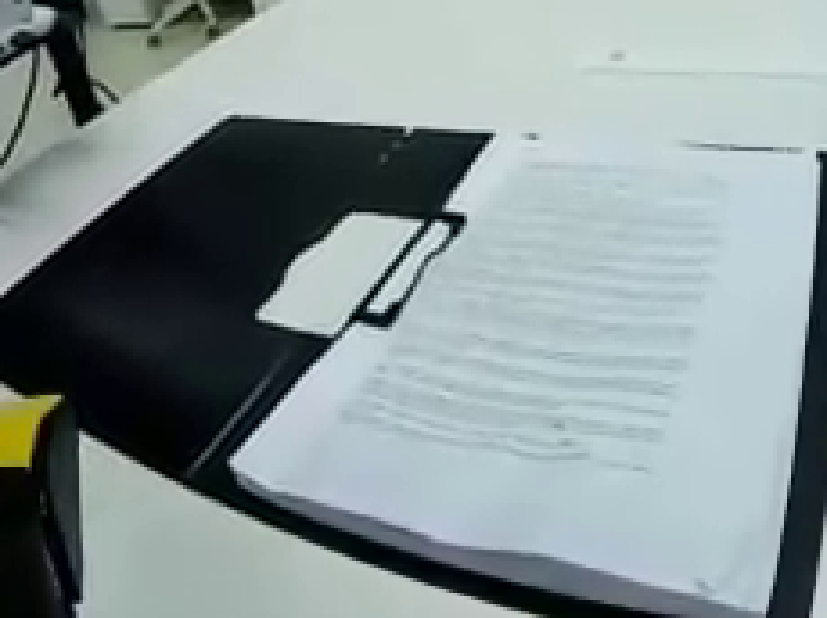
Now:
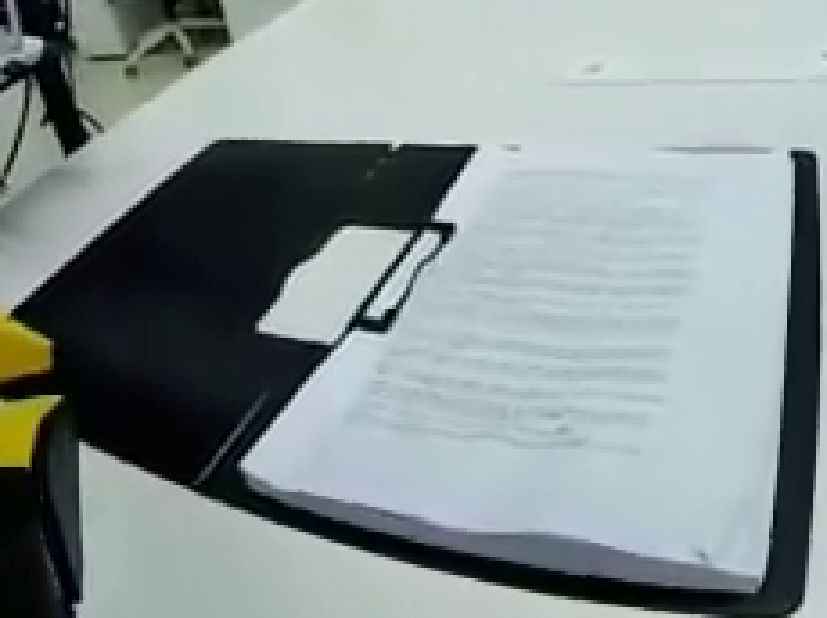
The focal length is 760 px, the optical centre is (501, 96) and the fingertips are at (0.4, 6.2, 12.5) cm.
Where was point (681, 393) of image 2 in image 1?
[692, 407]
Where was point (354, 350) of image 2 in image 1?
[354, 345]
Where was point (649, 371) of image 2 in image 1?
[659, 383]
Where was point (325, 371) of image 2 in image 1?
[323, 366]
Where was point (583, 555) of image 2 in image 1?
[582, 578]
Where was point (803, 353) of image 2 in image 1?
[822, 369]
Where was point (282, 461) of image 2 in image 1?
[274, 460]
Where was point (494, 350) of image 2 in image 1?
[498, 352]
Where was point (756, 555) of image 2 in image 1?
[760, 588]
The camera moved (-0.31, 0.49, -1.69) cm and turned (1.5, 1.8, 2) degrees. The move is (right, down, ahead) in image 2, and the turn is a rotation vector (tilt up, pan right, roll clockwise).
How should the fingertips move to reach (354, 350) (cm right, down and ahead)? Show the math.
In image 1: (354, 345)
Lens distortion: small
Corrected for the turn = (354, 345) rotated by (-1.5, -1.8, -2) degrees = (337, 374)
Shift in y = 374 - 350 = 24 px
Pixels from centre = 374 - 96 = 278 px
Depth = (focal length * move down - pixels from centre * move ahead) / shift = (760 * 0.49 - 278 * (-1.69)) / 24 = (372.4 - (-469.82)) / 24 = 842.22 / 24 = 35.1 cm
Right of the camera ~ -7.2 cm
Down from the camera ~ 12.4 cm
Offset = (right, down, depth) - fingertips = (-7.2, 12.4, 35.1) - (0.4, 6.2, 12.5) = (-7.6, 6.2, 22.6) cm
Between the fingers? no
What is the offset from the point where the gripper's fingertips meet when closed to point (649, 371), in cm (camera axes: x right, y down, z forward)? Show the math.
In image 1: (659, 383)
Lens distortion: noticeable, but triangulation still works here
Corrected for the turn = (659, 383) rotated by (-1.5, -1.8, -2) degrees = (646, 399)
Shift in y = 399 - 371 = 28 px
Pixels from centre = 399 - 96 = 303 px
Depth = (focal length * move down - pixels from centre * move ahead) / shift = (760 * 0.49 - 303 * (-1.69)) / 28 = (372.4 - (-512.07)) / 28 = 884.47 / 28 = 31.6 cm
Right of the camera ~ 6.5 cm
Down from the camera ~ 12.2 cm
Offset = (right, down, depth) - fingertips = (6.5, 12.2, 31.6) - (0.4, 6.2, 12.5) = (6.1, 6.0, 19.1) cm
Between the fingers? no
